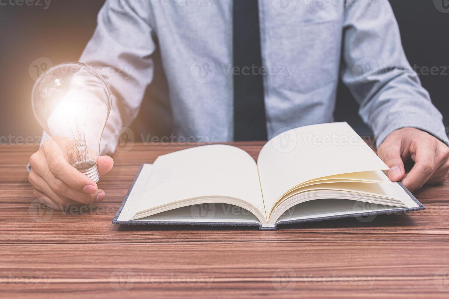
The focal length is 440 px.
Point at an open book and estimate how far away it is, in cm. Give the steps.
Position in the image: (265, 183)
Opposite edges: (126, 196), (409, 192)
Size in pixels = √((409 - 126)² + (196 - 192)²) = 283 px
Actual size ≈ 26.5 cm
Depth = focal length · actual size / size in pixels = 440 · 26.5 / 283 = 41.2 cm
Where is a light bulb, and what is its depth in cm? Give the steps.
Position in the image: (73, 112)
Opposite edges: (62, 64), (94, 181)
Size in pixels = √((94 - 62)² + (181 - 64)²) = 121 px
Actual size ≈ 12.6 cm
Depth = focal length · actual size / size in pixels = 440 · 12.6 / 121 = 45.8 cm
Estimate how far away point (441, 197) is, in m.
0.442
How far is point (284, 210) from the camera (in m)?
0.394
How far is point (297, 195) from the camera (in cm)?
38.9
